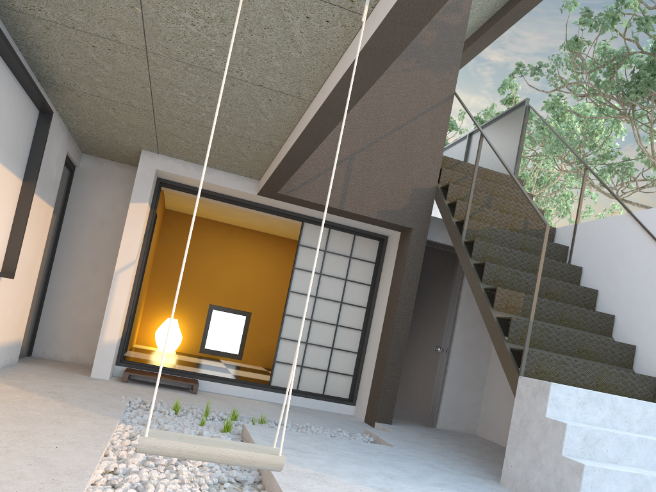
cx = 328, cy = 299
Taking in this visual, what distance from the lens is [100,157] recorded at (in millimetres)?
6029

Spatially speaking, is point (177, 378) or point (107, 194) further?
point (107, 194)

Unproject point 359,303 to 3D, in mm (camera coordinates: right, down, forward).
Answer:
(351, 51, 6392)

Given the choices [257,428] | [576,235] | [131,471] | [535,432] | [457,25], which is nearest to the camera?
[131,471]

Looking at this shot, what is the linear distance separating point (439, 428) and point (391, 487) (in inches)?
125

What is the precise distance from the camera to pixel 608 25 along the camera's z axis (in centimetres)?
625

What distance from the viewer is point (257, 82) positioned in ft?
11.0

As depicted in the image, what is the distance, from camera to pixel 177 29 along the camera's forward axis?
2.90 meters

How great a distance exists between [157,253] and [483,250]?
17.3ft

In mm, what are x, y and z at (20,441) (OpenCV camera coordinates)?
(-1497, 693, 2757)

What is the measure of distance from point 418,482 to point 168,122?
3.21 meters

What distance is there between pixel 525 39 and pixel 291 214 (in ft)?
53.2

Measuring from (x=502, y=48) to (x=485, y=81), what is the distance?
4.09 feet

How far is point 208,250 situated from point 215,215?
2.17 ft

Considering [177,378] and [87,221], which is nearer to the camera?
[177,378]

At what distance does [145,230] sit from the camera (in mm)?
5683

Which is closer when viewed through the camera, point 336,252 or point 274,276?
point 336,252

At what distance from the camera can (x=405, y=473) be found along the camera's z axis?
3.52 m

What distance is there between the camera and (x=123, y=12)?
2.84 meters

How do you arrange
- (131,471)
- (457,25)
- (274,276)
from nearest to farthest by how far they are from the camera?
(131,471)
(457,25)
(274,276)

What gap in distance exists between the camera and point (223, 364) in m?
7.94

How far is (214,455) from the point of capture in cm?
178

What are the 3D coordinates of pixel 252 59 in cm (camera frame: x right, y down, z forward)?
(-41, -130, 307)
